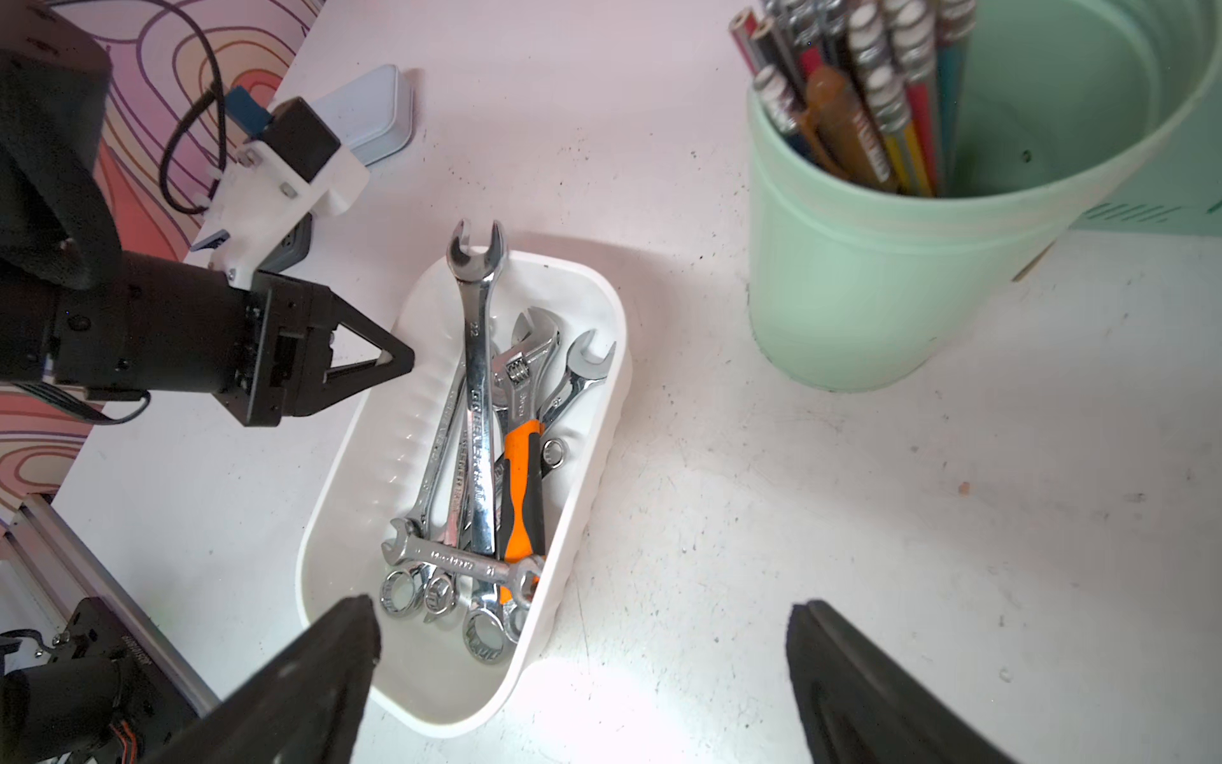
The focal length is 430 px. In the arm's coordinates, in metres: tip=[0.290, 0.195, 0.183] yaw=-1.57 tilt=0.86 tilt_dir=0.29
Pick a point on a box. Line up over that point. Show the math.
Box: pixel (387, 456)
Going straight down, the gripper lands at: (685, 581)
Error right in the picture: about -0.202 m
Error up in the picture: about 0.072 m
Picture right, in the arm's axes = (cos(yaw), sin(yaw)) = (cos(-1.57), sin(-1.57)) = (0.001, -1.000)
Picture up, in the arm's axes = (-sin(yaw), cos(yaw)) = (1.000, 0.001)
Move = error right * picture right + error up * picture up = -0.202 * (0.001, -1.000) + 0.072 * (1.000, 0.001) = (0.072, 0.202) m
Goal = tip + move = (0.290, 0.195) + (0.072, 0.202) = (0.362, 0.397) m
Distance to move = sqrt(0.072^2 + 0.202^2) = 0.214 m
Already lined up (within 0.02 m)? 0.214 >= 0.02, so no
